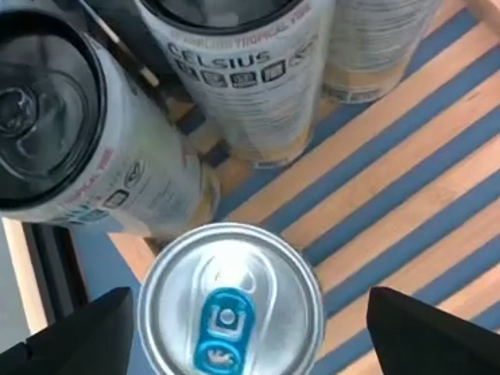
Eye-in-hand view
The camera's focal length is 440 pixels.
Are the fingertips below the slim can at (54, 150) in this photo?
Yes
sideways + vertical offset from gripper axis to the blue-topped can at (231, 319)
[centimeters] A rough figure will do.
0 centimetres to the left, 1 centimetre down
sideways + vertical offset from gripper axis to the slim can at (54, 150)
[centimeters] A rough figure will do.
5 centimetres to the left, 4 centimetres up
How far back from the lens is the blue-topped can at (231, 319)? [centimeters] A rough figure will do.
Around 12 centimetres
